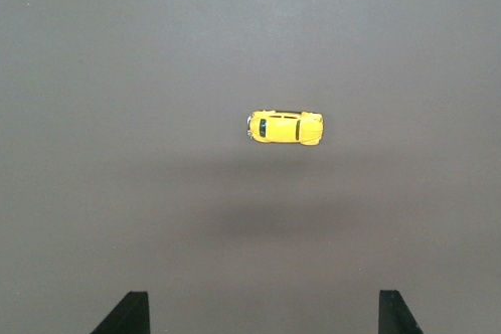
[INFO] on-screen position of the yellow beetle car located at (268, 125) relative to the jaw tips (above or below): Above.
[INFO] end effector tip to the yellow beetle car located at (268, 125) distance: 40.2 cm.
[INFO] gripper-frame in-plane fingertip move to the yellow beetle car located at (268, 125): Left: 2.1 cm and up: 6.2 cm.
